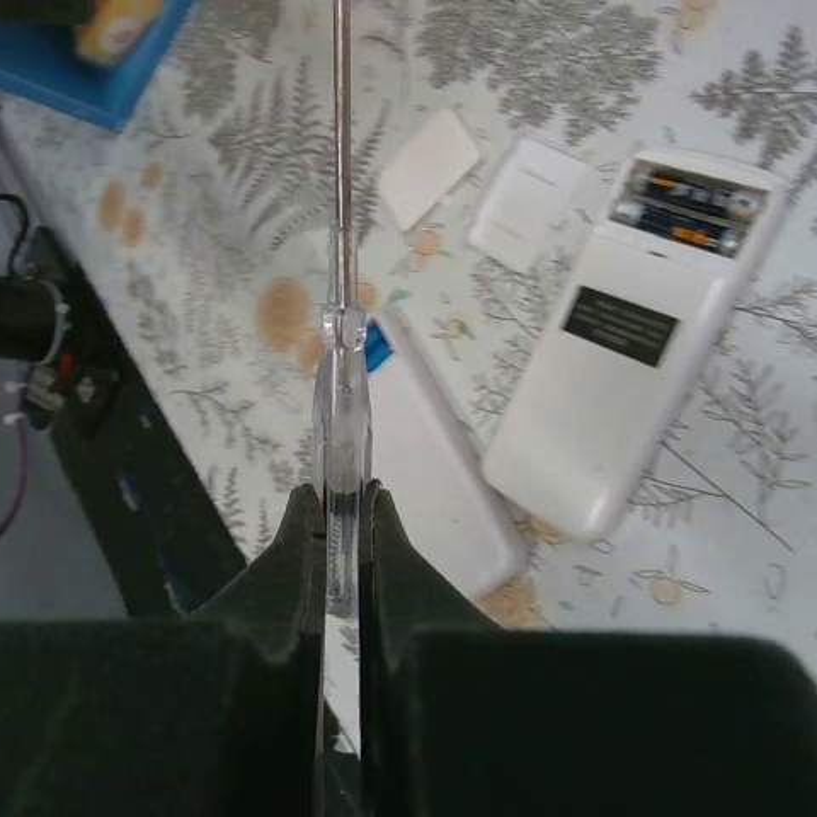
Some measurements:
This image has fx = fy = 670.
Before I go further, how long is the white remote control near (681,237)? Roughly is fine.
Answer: roughly 13 cm
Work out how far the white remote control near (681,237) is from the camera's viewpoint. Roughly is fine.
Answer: roughly 22 cm
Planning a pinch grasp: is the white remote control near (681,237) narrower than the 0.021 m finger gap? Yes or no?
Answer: no
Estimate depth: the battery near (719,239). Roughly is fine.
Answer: roughly 21 cm
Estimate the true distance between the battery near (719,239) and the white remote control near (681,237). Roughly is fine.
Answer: roughly 1 cm
